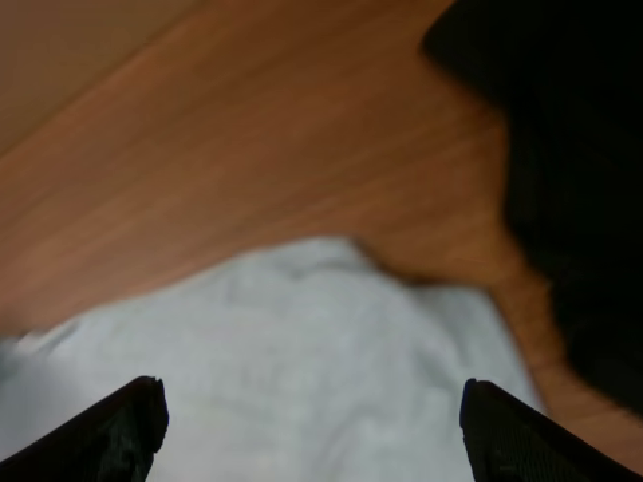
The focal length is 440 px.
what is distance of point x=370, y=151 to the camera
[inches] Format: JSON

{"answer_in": 11.8}

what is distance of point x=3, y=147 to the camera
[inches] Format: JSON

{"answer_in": 19.1}

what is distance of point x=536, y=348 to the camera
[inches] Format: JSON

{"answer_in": 9.4}

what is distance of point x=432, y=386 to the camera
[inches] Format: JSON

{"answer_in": 10.0}

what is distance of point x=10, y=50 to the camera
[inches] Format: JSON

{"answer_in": 15.0}

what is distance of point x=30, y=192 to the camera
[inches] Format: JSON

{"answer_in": 17.9}

